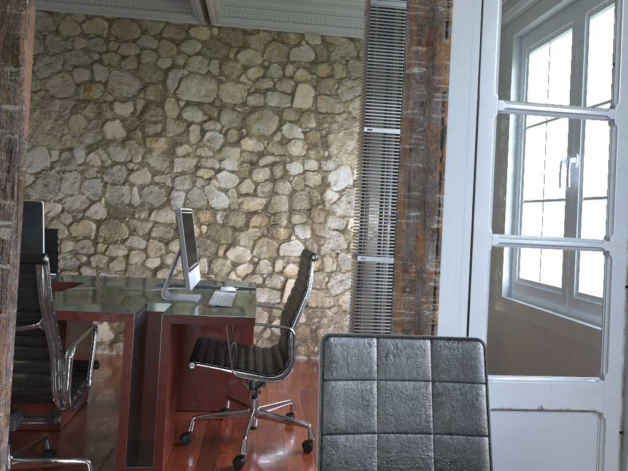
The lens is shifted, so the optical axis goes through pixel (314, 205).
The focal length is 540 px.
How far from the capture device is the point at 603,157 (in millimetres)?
1786

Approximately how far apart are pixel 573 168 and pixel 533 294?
432 millimetres

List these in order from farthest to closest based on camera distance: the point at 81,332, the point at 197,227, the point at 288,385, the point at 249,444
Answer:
the point at 197,227, the point at 288,385, the point at 81,332, the point at 249,444

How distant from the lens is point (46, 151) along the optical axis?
4.42m

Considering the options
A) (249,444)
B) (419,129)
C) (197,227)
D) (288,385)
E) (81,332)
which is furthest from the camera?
(197,227)

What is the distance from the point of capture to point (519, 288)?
68.8 inches

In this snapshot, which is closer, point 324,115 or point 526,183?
point 526,183

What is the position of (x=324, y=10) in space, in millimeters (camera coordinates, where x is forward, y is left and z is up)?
(4587, -91, 1648)

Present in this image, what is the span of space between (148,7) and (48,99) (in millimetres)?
1109

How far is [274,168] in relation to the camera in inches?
182

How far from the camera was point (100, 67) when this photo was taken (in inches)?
176

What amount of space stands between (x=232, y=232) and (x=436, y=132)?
3.10 meters

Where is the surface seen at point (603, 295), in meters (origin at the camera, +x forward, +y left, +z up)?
(1.78, -0.95, -0.30)

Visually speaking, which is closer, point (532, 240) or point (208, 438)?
point (532, 240)

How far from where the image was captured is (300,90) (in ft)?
15.2

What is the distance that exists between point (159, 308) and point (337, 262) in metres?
2.16

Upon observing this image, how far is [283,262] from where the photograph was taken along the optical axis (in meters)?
4.61

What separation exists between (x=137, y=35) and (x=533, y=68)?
3641 mm

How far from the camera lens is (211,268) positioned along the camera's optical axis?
455 centimetres

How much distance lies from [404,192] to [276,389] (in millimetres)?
2527

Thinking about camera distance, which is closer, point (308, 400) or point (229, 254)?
point (308, 400)

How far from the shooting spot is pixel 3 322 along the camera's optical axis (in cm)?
165

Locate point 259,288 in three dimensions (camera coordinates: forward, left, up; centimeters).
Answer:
(459, 46, -70)
